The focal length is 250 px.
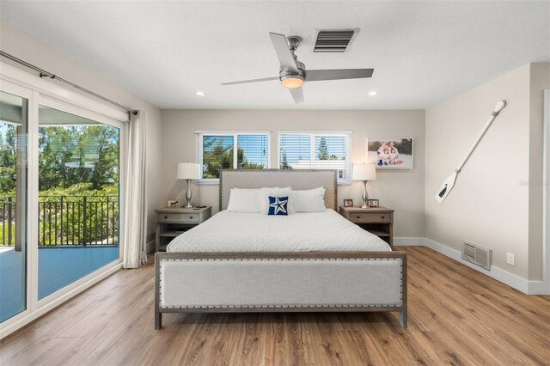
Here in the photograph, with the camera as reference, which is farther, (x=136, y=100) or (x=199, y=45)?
(x=136, y=100)

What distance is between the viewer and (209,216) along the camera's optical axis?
4.36 m

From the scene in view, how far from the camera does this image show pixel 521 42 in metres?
2.24

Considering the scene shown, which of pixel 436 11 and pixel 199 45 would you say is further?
pixel 199 45

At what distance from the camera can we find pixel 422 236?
4.49 meters

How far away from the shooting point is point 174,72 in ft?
9.52

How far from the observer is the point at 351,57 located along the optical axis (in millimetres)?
2496

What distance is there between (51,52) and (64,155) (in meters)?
1.01

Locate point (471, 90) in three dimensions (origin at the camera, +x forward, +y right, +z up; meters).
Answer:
(3.48, 2.76, 1.30)

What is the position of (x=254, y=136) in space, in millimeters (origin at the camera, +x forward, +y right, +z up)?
(4547, -371, 861)

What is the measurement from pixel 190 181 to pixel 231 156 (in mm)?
866

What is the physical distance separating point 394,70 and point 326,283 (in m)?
2.44

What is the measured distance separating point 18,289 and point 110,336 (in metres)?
0.96

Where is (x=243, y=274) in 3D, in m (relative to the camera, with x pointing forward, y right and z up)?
(2.03, -0.26, -0.75)

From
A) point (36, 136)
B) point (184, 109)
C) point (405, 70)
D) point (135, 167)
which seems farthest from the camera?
point (184, 109)

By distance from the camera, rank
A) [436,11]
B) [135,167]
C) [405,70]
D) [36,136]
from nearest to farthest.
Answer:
[436,11] < [36,136] < [405,70] < [135,167]

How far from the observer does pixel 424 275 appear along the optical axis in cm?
314

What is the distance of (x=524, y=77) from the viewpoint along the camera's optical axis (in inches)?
107

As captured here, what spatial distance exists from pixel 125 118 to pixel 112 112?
0.89ft

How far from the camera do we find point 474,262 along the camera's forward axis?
3.33 m

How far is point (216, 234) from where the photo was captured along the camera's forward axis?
7.36 feet

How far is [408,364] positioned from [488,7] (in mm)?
2548

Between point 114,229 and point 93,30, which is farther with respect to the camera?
point 114,229
